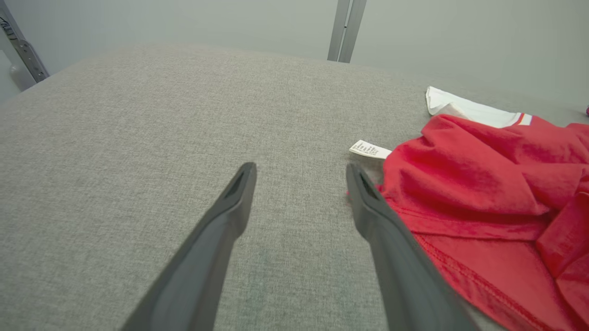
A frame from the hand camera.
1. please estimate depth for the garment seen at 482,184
6.3 inches.
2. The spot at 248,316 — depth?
4.9 inches.
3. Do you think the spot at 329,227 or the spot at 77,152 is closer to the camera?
The spot at 329,227.
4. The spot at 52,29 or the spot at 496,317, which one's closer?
The spot at 496,317.
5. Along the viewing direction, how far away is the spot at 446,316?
1.9 inches.
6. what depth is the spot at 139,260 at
5.3 inches.
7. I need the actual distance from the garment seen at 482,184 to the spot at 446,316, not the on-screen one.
6.0 inches.
